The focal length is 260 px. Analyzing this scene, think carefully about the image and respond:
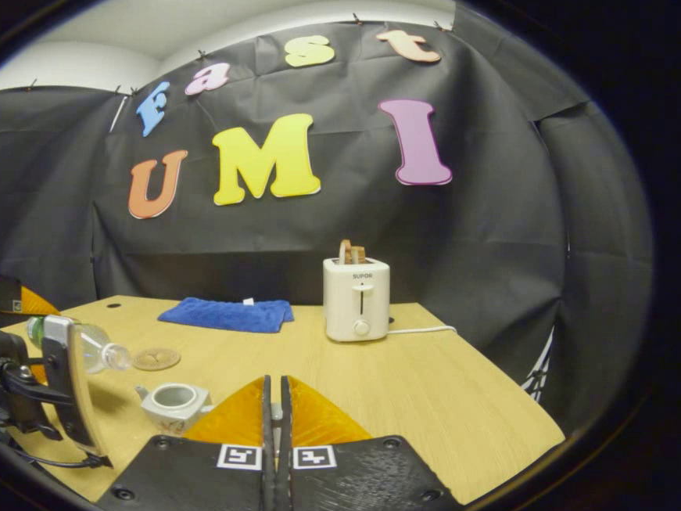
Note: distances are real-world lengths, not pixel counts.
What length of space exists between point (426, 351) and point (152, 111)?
1.494m

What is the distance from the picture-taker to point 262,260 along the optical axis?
2.228 ft

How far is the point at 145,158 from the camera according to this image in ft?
2.446

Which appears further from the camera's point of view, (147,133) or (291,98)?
(147,133)

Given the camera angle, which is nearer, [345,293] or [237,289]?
[345,293]

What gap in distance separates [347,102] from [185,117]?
2.168ft

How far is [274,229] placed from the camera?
67.5cm

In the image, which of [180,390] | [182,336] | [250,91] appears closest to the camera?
[180,390]

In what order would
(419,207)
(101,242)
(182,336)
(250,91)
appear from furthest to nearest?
(101,242)
(250,91)
(419,207)
(182,336)

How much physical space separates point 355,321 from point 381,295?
0.070 m

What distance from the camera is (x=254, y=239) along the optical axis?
680mm

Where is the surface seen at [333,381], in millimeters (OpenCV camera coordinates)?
(0, 198, 308)

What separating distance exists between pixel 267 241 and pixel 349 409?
0.550 m

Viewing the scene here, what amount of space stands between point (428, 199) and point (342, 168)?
0.245m

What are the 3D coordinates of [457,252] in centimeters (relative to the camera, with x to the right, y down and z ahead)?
(32.4, -1.4, 62.3)

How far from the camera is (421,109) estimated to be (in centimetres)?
57.1

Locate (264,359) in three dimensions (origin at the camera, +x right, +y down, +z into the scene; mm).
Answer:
(-119, 197, 367)

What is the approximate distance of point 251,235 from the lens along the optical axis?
2.236 feet

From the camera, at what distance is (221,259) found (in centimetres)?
68.9

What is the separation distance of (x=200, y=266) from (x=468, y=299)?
32.28 inches

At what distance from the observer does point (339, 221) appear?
2.139ft

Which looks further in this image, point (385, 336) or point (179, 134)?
point (179, 134)

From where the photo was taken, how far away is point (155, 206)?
28.54 inches
